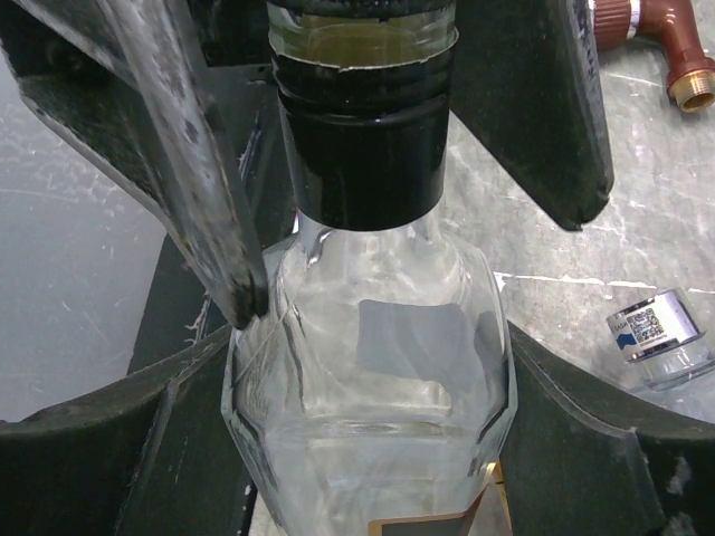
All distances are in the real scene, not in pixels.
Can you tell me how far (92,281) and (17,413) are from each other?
11.1cm

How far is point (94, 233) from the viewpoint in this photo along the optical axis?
1.353ft

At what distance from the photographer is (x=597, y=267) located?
0.892 feet

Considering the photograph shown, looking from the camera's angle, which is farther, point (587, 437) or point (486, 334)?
point (486, 334)

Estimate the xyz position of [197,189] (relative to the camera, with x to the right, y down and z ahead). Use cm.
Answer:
(-2.1, -1.0, 6.4)

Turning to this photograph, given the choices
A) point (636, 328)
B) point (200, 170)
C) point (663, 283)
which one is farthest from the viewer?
point (663, 283)

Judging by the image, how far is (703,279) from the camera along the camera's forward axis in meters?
0.25

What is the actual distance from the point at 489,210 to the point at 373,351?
230mm

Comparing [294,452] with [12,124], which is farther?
[12,124]

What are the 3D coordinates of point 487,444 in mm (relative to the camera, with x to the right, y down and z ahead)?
(28, 38, 101)

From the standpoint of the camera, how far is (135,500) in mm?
74

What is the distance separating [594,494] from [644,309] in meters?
0.16

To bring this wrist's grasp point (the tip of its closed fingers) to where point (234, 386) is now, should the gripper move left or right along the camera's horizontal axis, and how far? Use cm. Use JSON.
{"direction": "left", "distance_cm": 3.2}

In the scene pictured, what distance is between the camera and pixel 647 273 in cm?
26.1

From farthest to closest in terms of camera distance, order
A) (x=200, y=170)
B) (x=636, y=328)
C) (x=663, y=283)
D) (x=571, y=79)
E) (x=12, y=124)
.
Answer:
(x=12, y=124) > (x=663, y=283) > (x=636, y=328) > (x=571, y=79) > (x=200, y=170)

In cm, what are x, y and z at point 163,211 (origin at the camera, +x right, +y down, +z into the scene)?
(-3.3, -1.0, 8.6)

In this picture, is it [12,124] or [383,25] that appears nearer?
[383,25]

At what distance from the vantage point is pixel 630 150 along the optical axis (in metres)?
0.28

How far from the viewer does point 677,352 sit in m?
0.18

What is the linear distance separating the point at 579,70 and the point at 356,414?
78 millimetres

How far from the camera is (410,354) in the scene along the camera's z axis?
95mm

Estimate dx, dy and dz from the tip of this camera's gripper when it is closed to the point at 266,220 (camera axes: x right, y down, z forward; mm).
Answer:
(-71, -53, 209)

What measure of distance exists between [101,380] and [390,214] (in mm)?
344

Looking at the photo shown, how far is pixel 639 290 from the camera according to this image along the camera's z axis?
0.26 m

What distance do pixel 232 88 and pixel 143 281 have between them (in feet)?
0.56

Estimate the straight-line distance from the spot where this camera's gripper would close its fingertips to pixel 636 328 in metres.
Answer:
0.12

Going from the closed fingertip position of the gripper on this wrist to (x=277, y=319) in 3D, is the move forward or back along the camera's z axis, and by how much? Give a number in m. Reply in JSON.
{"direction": "back", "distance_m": 0.048}
